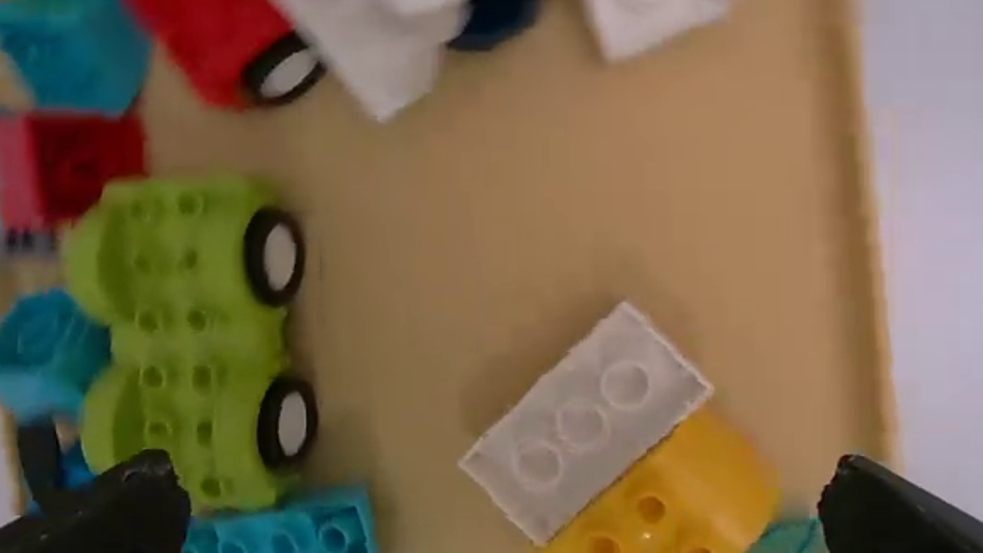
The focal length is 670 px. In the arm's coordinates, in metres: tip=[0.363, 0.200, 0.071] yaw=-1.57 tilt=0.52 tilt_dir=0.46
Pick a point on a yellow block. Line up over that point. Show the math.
Yellow block: at (689, 507)
Going straight down, the gripper lands at: (578, 381)
Offset right in the image: about 0.028 m
Offset up in the image: about -0.029 m
Image right, in the arm's axes = (cos(yaw), sin(yaw)) = (cos(-1.57), sin(-1.57)) = (0.001, -1.000)
Image up, in the arm's axes = (-sin(yaw), cos(yaw)) = (1.000, 0.001)
Move = offset right * image right + offset up * image up = 0.028 * (0.001, -1.000) + (-0.029) * (1.000, 0.001) = (-0.029, -0.028) m
Target = tip + move = (0.363, 0.200) + (-0.029, -0.028) = (0.334, 0.172) m
Length of the move = sqrt((-0.029)^2 + (-0.028)^2) = 0.040 m
Lined up already (within 0.02 m)? 0.040 >= 0.02, so no
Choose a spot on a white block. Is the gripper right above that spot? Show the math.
White block: at (616, 395)
Going straight down, the gripper lands at: (578, 381)
Offset right in the image: about 0.009 m
Offset up in the image: about -0.003 m
Image right, in the arm's axes = (cos(yaw), sin(yaw)) = (cos(-1.57), sin(-1.57)) = (0.001, -1.000)
Image up, in the arm's axes = (-sin(yaw), cos(yaw)) = (1.000, 0.001)
Move = offset right * image right + offset up * image up = 0.009 * (0.001, -1.000) + (-0.003) * (1.000, 0.001) = (-0.003, -0.009) m
Target = tip + move = (0.363, 0.200) + (-0.003, -0.009) = (0.360, 0.191) m
Length of the move = sqrt((-0.003)^2 + (-0.009)^2) = 0.009 m
Lined up (within 0.02 m)? 0.009 < 0.02, so yes
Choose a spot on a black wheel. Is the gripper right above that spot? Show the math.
Black wheel: at (288, 68)
Going straight down, the gripper lands at: (578, 381)
Offset right in the image: about -0.079 m
Offset up in the image: about 0.085 m
Image right, in the arm's axes = (cos(yaw), sin(yaw)) = (cos(-1.57), sin(-1.57)) = (0.001, -1.000)
Image up, in the arm's axes = (-sin(yaw), cos(yaw)) = (1.000, 0.001)
Move = offset right * image right + offset up * image up = -0.079 * (0.001, -1.000) + 0.085 * (1.000, 0.001) = (0.085, 0.079) m
Target = tip + move = (0.363, 0.200) + (0.085, 0.079) = (0.448, 0.279) m
Length of the move = sqrt(0.085^2 + 0.079^2) = 0.116 m
Lined up (within 0.02 m)? 0.116 >= 0.02, so no
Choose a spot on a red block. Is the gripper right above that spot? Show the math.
Red block: at (58, 159)
Going straight down, the gripper lands at: (578, 381)
Offset right in the image: about -0.150 m
Offset up in the image: about 0.062 m
Image right, in the arm's axes = (cos(yaw), sin(yaw)) = (cos(-1.57), sin(-1.57)) = (0.001, -1.000)
Image up, in the arm's axes = (-sin(yaw), cos(yaw)) = (1.000, 0.001)
Move = offset right * image right + offset up * image up = -0.150 * (0.001, -1.000) + 0.062 * (1.000, 0.001) = (0.062, 0.150) m
Target = tip + move = (0.363, 0.200) + (0.062, 0.150) = (0.425, 0.350) m
Length of the move = sqrt(0.062^2 + 0.150^2) = 0.162 m
Lined up (within 0.02 m)? 0.162 >= 0.02, so no
